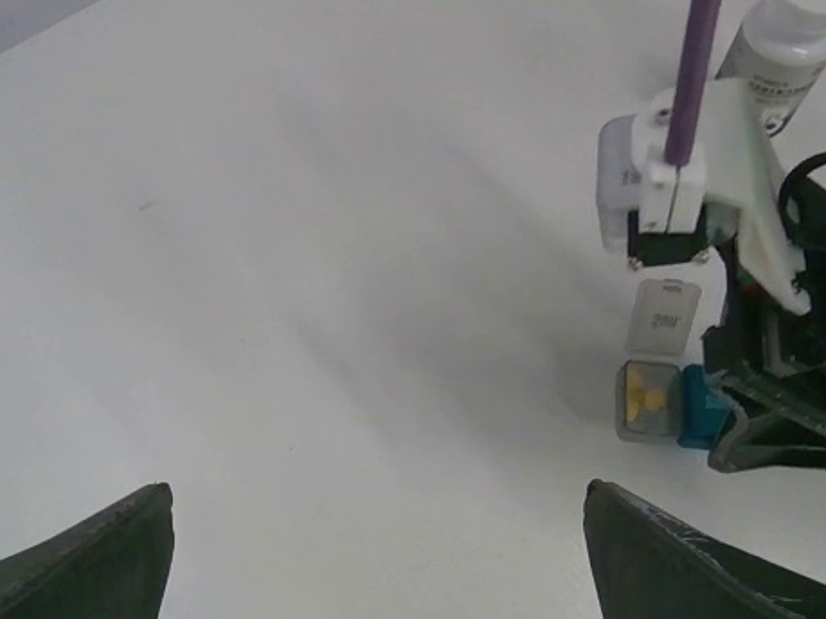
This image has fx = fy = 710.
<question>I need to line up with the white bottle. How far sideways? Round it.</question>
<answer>right 21 centimeters</answer>
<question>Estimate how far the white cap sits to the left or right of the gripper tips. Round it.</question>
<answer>right 22 centimeters</answer>
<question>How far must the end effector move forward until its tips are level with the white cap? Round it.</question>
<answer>approximately 29 centimeters</answer>
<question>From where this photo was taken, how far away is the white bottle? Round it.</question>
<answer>approximately 36 centimeters</answer>
